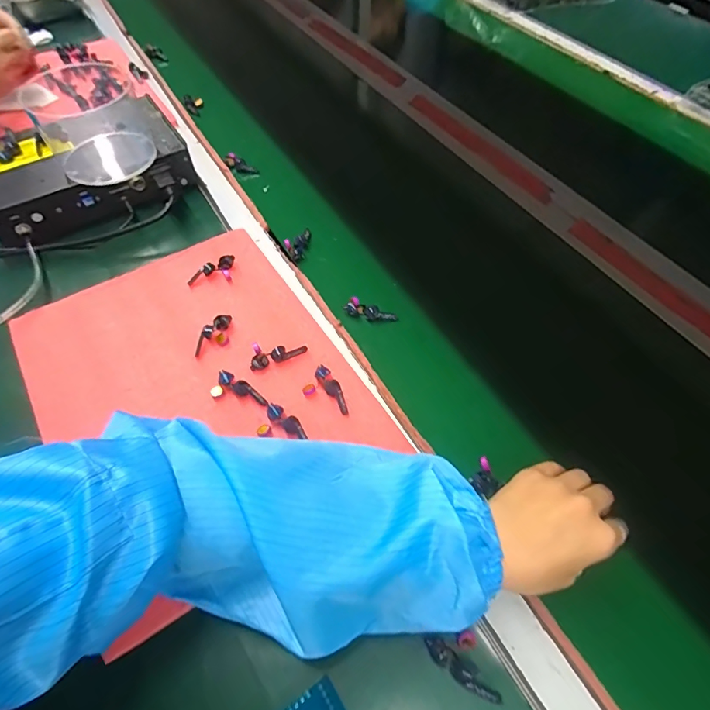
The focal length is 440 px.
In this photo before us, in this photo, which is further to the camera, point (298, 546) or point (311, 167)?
point (311, 167)

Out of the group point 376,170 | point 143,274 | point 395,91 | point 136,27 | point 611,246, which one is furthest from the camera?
point 376,170

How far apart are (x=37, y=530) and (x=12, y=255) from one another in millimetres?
420

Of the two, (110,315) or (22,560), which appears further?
(110,315)

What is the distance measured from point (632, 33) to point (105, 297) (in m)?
1.252

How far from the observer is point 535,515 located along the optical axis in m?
0.287

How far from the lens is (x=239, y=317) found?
44.9 centimetres

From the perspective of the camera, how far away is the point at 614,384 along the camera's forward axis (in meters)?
0.590

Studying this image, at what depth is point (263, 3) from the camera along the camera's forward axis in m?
1.069

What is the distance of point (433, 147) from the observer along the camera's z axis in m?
1.274

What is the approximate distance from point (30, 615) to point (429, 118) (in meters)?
0.773

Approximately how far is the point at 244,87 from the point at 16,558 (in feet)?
4.254

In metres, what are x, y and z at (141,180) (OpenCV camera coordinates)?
(-0.258, -0.210, 0.531)

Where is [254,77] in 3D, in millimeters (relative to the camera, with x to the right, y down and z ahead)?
(-271, -749, 1190)

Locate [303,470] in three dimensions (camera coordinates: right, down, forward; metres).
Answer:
(-0.033, 0.074, 0.282)

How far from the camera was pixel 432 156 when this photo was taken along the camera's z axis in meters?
1.270

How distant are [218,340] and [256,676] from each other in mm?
277

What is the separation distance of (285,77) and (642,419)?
121.2 centimetres

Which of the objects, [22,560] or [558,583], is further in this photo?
[558,583]

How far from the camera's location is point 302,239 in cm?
52.1

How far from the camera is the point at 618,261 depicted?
1.763 ft

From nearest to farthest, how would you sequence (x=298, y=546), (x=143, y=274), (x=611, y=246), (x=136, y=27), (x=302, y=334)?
(x=298, y=546)
(x=302, y=334)
(x=143, y=274)
(x=611, y=246)
(x=136, y=27)

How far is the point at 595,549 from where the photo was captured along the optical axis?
274 mm
